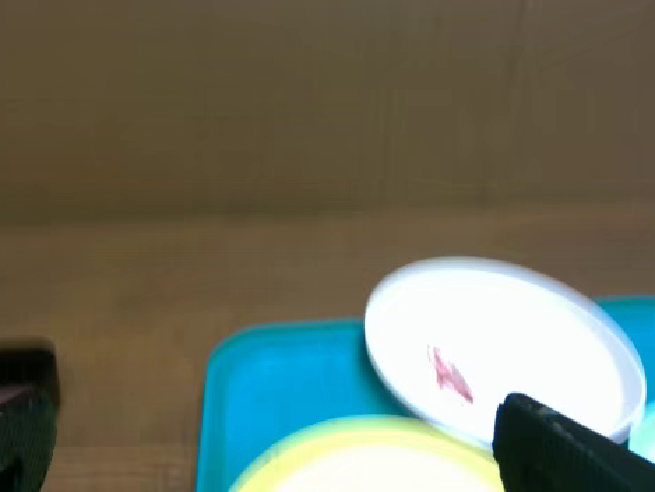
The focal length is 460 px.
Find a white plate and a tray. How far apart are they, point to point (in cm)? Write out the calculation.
White plate: at (503, 348), depth ~ 34.5 cm
Tray: at (274, 392), depth ~ 33.2 cm
Difference in the image plane ~ 17.7 cm
Depth difference = 34.5 - 33.2 = 1.3 cm
Distance = sqrt(difference in the image plane**2 + depth difference**2) = sqrt(17.7**2 + 1.3**2) = 17.7 cm
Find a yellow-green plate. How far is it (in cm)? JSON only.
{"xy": [370, 468], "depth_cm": 26.9}
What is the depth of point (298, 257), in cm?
51.6
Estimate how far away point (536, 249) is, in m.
0.509
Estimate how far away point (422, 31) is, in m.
0.511
